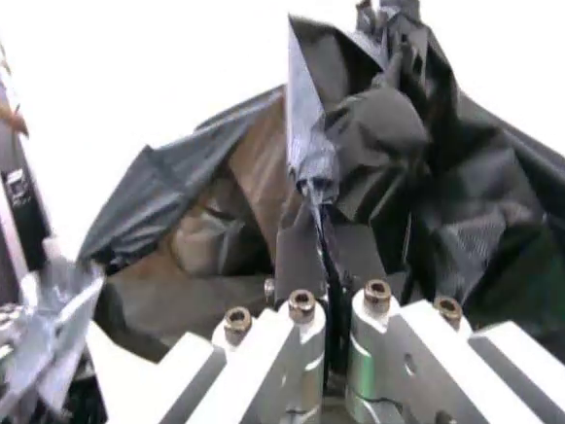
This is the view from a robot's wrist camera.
[request] Can you see whether point (x=90, y=265) or point (x=497, y=57) is farther from the camera?
[reply] Point (x=497, y=57).
[request] Please give distance of point (x=72, y=80) from point (x=497, y=57). In mm, please. A rough figure will do. Don't use digits.
[reply] Six hundred eighty millimetres.
[request] In this picture, how far from the camera is point (x=166, y=177) (mm)? A rough figure will do. Don't use digits.
[reply] Two hundred fourteen millimetres.
[request] distance camera point (x=128, y=147)
In mm, please. A rough figure will do. Don't use digits.
[reply] Five hundred sixty-three millimetres.
[request] Find the distance between point (x=248, y=78) and the camera. In mm, please. A rough figure will do. Don't use digits.
[reply] Four hundred thirty-five millimetres.
[request] please estimate depth for point (x=72, y=80)
In mm, please. A rough figure will do. Don't use digits.
[reply] Five hundred ninety-nine millimetres.
[request] what's the real distance point (x=128, y=147) to point (x=152, y=85)
In mm, please. A rough figure will do. Don't use digits.
[reply] One hundred three millimetres.
